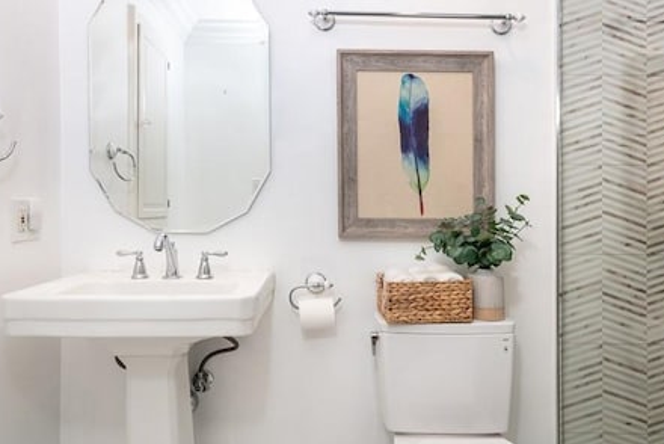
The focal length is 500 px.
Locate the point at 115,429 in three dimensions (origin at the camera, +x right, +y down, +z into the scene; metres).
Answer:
(-0.69, 0.66, 1.58)

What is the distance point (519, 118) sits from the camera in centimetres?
158

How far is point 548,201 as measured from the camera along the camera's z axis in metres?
1.59

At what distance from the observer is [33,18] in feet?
4.68

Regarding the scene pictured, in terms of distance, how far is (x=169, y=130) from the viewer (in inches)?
61.3

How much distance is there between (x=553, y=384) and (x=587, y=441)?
0.18 metres

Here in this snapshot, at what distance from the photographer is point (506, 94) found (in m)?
1.58

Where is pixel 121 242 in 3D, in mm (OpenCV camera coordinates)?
(-668, 64, 1563)

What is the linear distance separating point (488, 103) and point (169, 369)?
3.98 ft

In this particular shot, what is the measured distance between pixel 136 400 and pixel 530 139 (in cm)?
139

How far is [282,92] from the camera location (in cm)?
157

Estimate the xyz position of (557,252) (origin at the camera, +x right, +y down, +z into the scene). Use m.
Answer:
(0.72, 0.10, 1.59)

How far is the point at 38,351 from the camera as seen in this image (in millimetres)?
1463

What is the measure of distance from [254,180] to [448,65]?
711mm

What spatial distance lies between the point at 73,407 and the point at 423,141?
140 centimetres

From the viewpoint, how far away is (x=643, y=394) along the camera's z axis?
135 cm

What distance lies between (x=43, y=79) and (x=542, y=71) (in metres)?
1.55

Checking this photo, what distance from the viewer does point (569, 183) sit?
1.55 m
